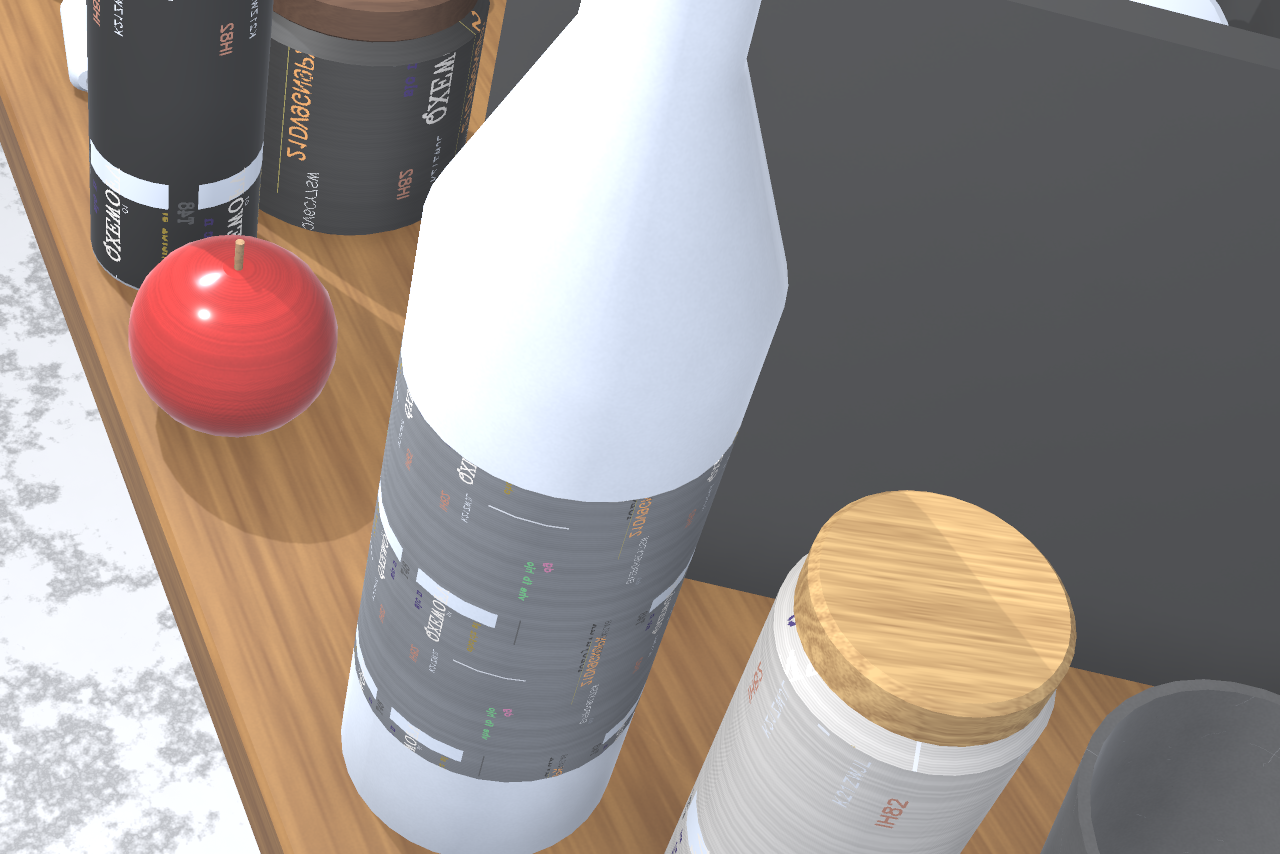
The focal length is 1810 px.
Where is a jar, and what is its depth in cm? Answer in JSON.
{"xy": [887, 687], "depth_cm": 36.3}
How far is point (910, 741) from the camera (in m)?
0.373
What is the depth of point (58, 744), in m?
1.479
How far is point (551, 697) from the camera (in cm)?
42.3
